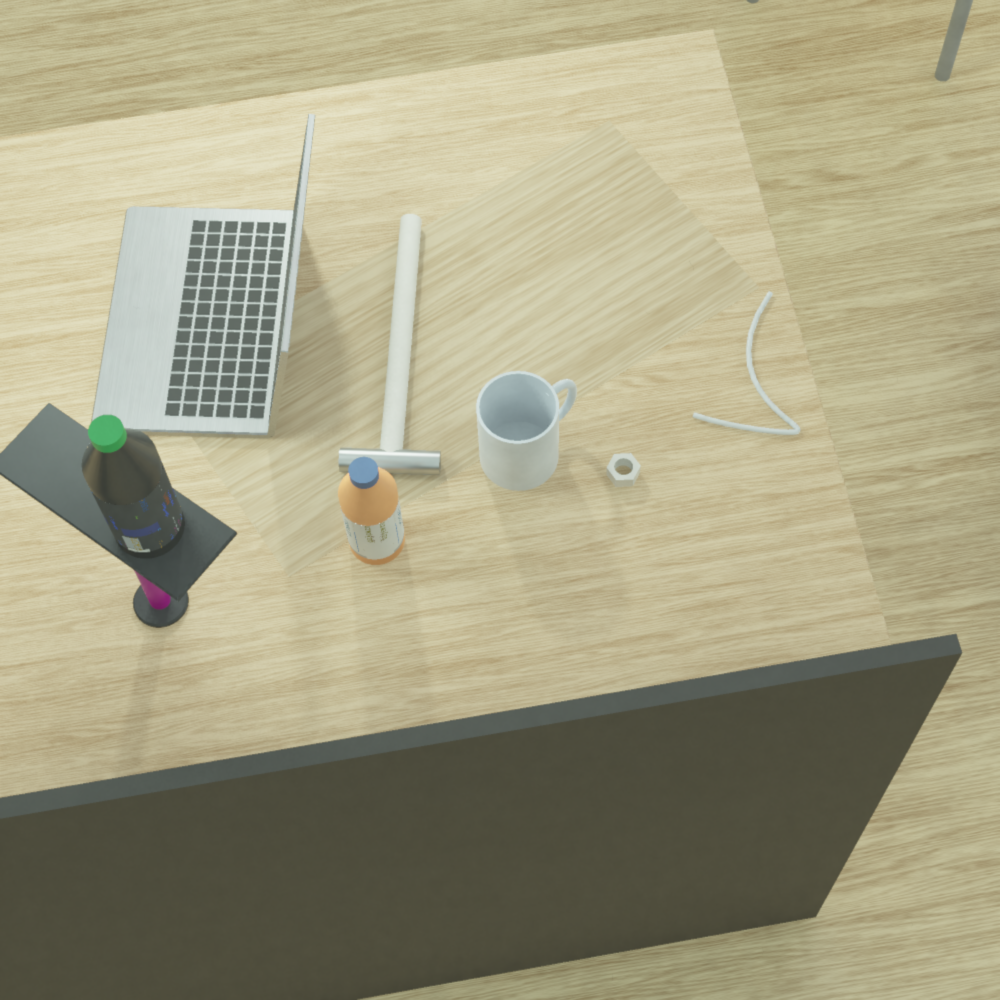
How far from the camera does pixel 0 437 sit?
6.681 feet

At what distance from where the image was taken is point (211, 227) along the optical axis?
214.0cm

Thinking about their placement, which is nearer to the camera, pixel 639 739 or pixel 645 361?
pixel 639 739

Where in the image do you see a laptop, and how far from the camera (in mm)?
(202, 317), 2085 mm

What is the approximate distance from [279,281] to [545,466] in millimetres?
399

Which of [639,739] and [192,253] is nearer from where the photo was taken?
[639,739]

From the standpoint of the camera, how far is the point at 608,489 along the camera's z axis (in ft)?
6.530

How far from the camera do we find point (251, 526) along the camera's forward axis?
6.496 feet

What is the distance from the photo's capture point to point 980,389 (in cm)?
299.4

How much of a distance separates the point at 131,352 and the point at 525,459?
48.4 cm

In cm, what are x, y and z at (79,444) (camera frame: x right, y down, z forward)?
(-40.3, -5.3, 174.3)

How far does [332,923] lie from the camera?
7.143ft

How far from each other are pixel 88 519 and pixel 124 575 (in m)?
0.259

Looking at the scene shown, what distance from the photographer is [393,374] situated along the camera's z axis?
203.2 cm

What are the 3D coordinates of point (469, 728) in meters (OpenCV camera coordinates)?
(-0.028, 0.210, 1.672)

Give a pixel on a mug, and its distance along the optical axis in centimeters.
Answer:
(521, 419), 202.1 centimeters

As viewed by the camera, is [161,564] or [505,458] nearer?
[161,564]

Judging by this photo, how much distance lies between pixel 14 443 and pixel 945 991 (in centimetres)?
155.7

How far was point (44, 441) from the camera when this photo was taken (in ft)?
5.725
